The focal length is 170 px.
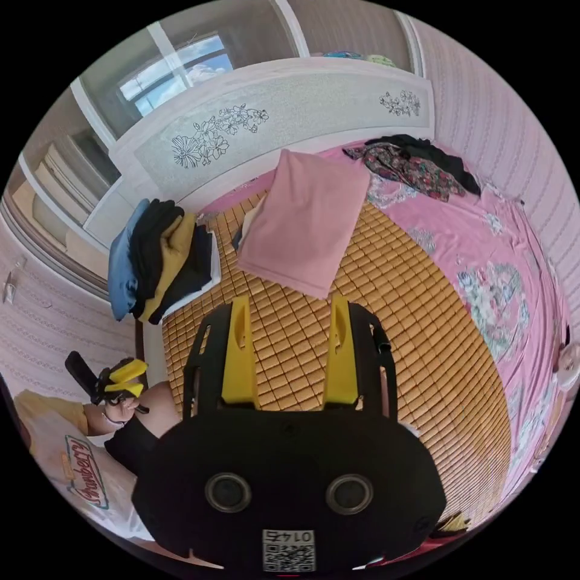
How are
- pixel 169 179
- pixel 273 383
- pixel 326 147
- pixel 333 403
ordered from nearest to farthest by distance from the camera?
pixel 333 403, pixel 273 383, pixel 169 179, pixel 326 147

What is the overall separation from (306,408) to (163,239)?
453mm

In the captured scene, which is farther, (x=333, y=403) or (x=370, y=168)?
(x=370, y=168)

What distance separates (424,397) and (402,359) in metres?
0.10

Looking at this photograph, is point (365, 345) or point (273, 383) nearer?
point (365, 345)

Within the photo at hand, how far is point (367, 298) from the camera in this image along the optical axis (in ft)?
1.19

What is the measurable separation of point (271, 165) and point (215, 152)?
0.26 m

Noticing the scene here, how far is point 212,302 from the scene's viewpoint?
0.45m

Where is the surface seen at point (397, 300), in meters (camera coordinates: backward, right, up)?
(-0.344, 0.241, -0.009)

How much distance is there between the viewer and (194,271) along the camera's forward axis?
36.1cm

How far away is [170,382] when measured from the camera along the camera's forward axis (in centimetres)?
39.0

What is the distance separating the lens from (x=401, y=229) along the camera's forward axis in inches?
16.38

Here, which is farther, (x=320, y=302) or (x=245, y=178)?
(x=245, y=178)

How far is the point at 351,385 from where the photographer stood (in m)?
0.06

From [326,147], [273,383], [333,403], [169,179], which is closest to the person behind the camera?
[333,403]

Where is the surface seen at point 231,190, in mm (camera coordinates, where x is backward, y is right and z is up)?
(-670, -281, 492)

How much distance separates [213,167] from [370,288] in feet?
2.47

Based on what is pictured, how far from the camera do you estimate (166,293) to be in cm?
36.6

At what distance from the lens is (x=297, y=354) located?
351 mm

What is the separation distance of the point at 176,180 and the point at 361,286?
80.8 cm

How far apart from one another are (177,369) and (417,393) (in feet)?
1.98

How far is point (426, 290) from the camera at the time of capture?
0.34 m

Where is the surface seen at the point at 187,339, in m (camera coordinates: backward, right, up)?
(-0.428, -0.300, -0.123)
